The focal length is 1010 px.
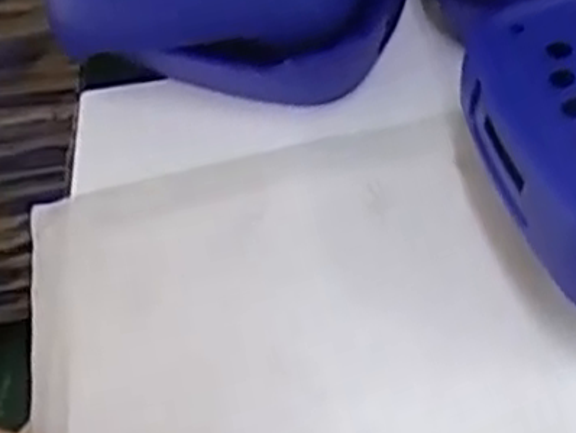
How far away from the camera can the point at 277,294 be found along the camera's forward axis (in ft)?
1.567

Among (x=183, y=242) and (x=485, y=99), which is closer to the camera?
(x=485, y=99)

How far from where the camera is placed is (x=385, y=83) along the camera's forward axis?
1.838 ft

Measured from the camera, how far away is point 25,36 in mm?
1092

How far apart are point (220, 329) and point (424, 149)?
12.9cm

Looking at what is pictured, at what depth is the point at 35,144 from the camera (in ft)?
3.953

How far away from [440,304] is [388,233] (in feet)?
0.160

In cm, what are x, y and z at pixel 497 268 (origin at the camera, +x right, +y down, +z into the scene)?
(9.4, 2.4, 45.3)

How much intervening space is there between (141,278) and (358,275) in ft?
0.338

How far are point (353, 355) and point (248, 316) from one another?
6.2cm

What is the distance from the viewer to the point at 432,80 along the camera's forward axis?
1.767 ft

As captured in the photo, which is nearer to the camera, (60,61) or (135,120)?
(135,120)

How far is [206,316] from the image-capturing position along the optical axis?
47.9 centimetres

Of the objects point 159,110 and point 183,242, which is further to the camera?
point 159,110

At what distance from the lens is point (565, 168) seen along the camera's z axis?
39.1 cm

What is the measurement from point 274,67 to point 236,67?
2.3 cm

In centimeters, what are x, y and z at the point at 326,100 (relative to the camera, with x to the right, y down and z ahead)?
(2.1, -6.3, 54.9)

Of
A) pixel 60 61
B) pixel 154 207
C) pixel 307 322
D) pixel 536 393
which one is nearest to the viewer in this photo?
pixel 536 393

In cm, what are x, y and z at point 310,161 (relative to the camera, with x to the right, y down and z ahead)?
(1.1, -2.7, 50.8)

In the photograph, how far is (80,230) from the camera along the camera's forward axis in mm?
503

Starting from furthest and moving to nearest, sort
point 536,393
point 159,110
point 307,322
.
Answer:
1. point 159,110
2. point 307,322
3. point 536,393

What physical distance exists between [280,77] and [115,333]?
0.154 m

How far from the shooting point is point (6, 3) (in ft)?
3.464
